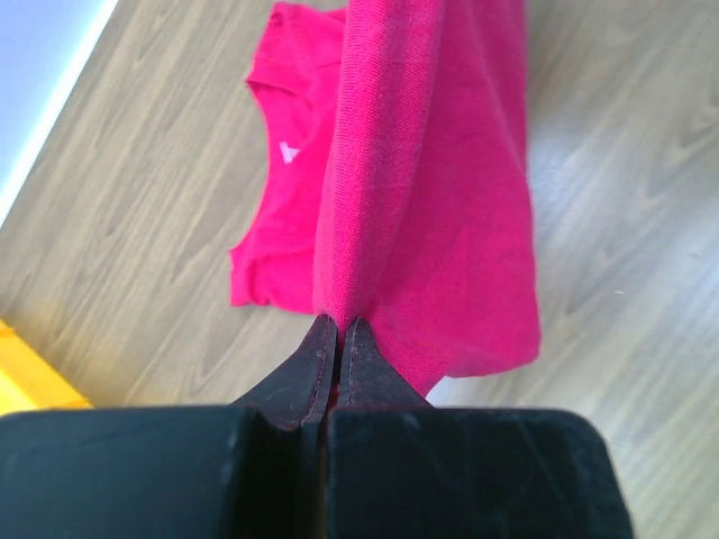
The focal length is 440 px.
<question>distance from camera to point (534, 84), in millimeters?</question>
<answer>Around 303 millimeters</answer>
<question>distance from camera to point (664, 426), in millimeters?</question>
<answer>Around 264 millimeters</answer>
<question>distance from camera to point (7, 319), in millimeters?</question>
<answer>Around 462 millimeters</answer>
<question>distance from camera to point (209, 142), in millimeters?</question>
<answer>Around 391 millimeters</answer>
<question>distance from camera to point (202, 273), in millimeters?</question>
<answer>Around 383 millimeters</answer>
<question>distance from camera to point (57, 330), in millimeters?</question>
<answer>Around 437 millimeters</answer>
